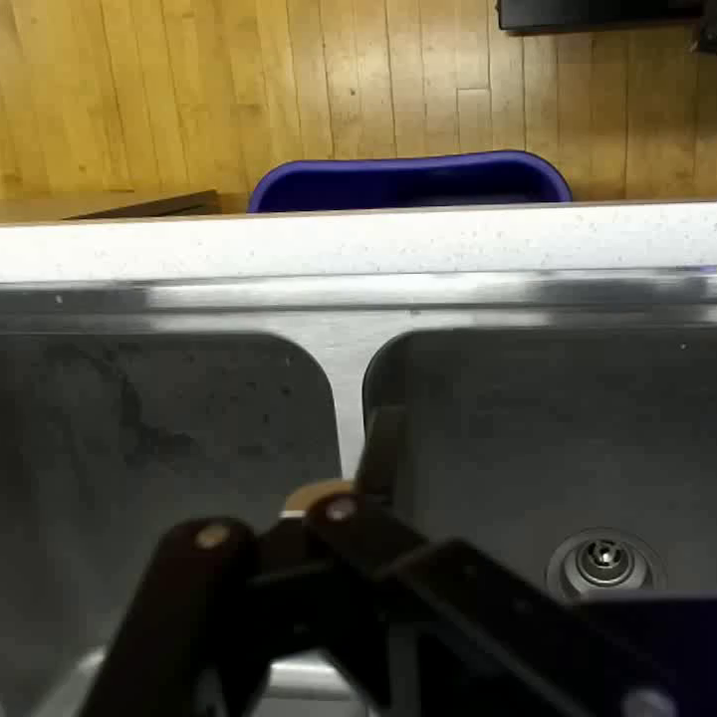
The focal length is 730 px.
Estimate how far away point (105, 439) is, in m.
0.697
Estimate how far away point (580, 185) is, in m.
1.329
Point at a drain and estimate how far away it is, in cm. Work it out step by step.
Position in the image: (600, 561)
Edge pixels: (547, 568), (655, 554)
Apparent size = sqrt((655 - 547)^2 + (568 - 554)^2) = 109 px
Actual size: about 9.9 cm
Depth = focal length * actual size / apparent size = 730 * 9.9 / 109 = 66.3 cm
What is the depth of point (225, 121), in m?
1.387
